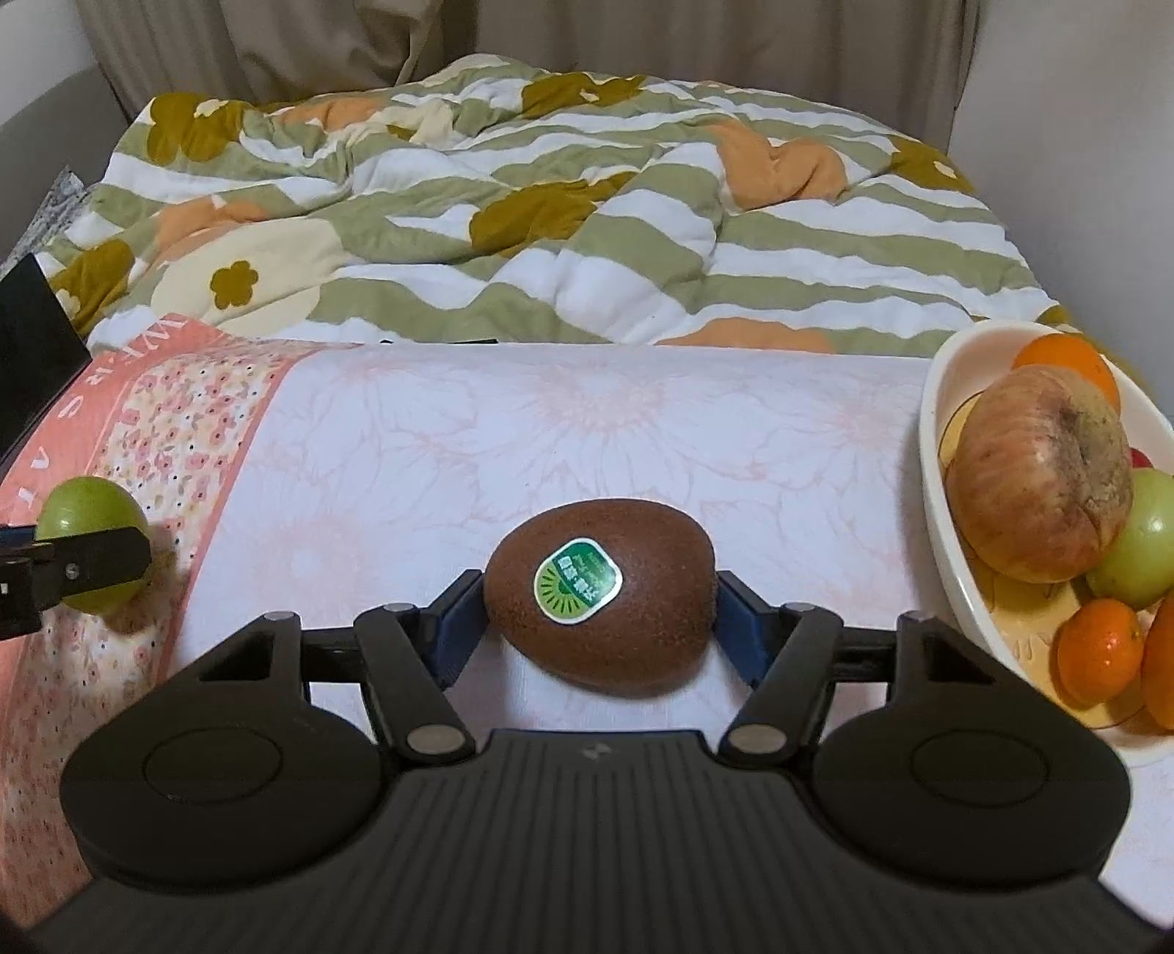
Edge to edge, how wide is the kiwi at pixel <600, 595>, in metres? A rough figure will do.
approx. 0.05 m
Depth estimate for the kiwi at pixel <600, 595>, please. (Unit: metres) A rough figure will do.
approx. 0.12 m
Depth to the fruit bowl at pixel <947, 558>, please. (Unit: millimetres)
approx. 133 mm
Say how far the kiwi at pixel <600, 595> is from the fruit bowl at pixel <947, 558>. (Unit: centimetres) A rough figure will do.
approx. 10 cm
